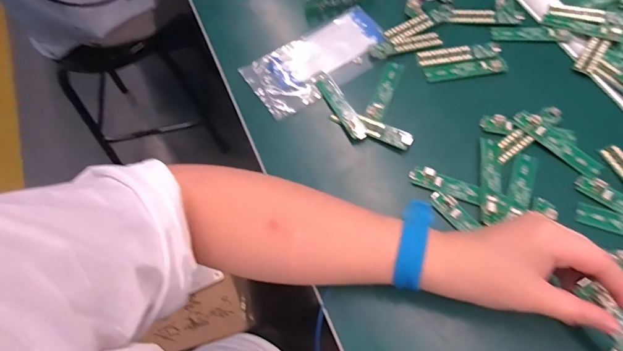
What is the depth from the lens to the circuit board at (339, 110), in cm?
39.1
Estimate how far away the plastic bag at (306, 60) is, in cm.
42.4
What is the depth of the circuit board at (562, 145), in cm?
36.0
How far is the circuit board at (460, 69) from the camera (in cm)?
40.7
